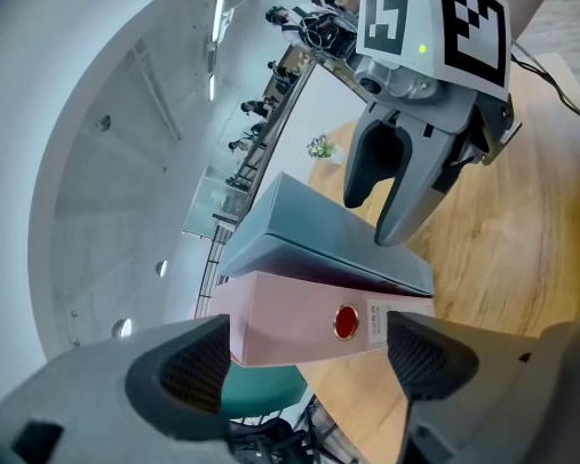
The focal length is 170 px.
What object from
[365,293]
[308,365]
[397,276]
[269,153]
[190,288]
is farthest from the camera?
[190,288]

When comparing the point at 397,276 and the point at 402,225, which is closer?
the point at 402,225

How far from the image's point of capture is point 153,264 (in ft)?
15.710

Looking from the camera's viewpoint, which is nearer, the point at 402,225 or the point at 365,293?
the point at 402,225

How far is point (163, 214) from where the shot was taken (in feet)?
15.759

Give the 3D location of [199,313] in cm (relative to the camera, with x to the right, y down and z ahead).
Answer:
(-331.2, 294.2, 564.4)

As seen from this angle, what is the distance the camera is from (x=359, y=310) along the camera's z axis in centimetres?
13.7

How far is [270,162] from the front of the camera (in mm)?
791

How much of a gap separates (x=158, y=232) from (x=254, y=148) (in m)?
4.383

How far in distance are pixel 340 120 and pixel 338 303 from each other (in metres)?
1.083

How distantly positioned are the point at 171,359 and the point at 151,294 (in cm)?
698.2

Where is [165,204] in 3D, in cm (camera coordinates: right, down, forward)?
(-388.1, -85.4, 479.6)

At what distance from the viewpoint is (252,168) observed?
3.714m

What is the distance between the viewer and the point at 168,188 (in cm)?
477.3

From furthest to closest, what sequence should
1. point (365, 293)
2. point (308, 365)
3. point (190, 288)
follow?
point (190, 288)
point (308, 365)
point (365, 293)

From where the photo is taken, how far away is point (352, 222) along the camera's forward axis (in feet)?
0.525

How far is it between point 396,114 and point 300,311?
168 mm

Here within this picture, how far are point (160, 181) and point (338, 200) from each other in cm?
584.9

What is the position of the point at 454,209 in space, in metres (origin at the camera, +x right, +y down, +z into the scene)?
(0.312, -0.043, 0.244)

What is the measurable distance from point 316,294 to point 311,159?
861 mm

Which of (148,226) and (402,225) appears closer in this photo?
(402,225)

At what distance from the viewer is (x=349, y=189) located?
0.171 meters

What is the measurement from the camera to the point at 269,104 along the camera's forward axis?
9.452ft
